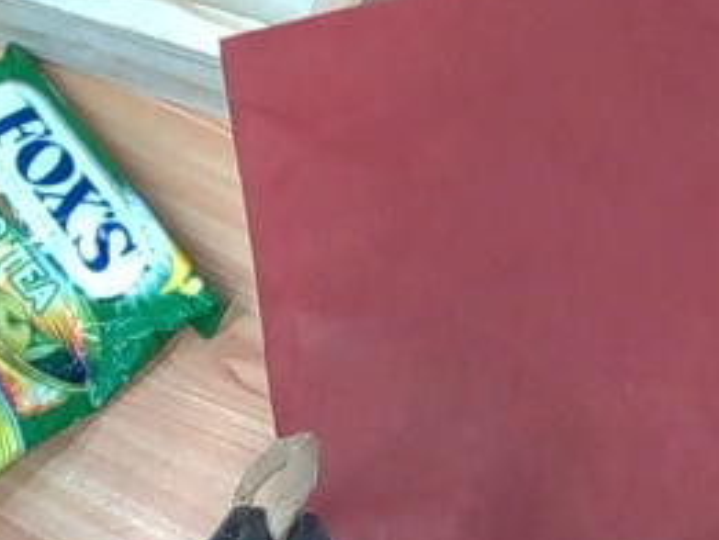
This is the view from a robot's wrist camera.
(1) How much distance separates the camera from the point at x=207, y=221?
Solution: 38.9cm
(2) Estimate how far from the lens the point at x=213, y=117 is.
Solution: 40.1cm
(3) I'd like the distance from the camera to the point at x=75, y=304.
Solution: 36.8cm
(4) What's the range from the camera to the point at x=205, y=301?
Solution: 36.5cm
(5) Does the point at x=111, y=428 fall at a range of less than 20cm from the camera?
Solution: No
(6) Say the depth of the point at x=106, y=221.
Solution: 36.7cm
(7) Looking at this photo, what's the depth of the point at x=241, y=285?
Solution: 37.8cm
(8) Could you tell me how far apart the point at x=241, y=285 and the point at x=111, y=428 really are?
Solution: 6.8cm
